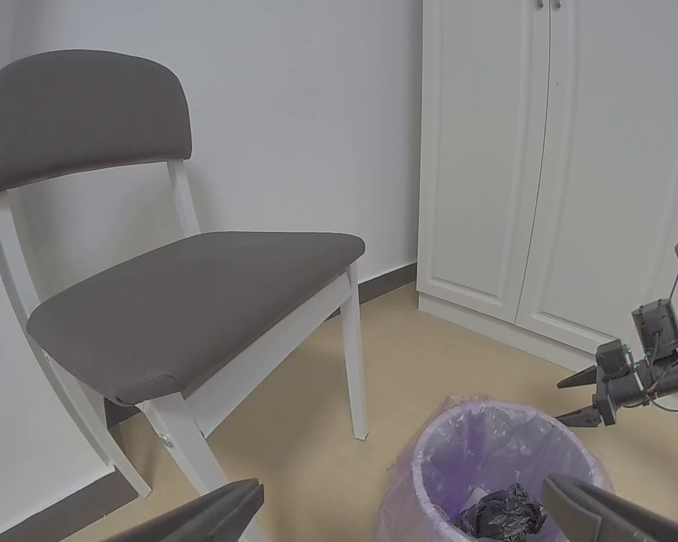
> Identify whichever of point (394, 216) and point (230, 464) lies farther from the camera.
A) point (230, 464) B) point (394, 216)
B
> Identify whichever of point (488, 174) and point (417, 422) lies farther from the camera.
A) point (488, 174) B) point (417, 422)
A
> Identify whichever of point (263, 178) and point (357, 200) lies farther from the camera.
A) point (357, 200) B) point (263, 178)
A
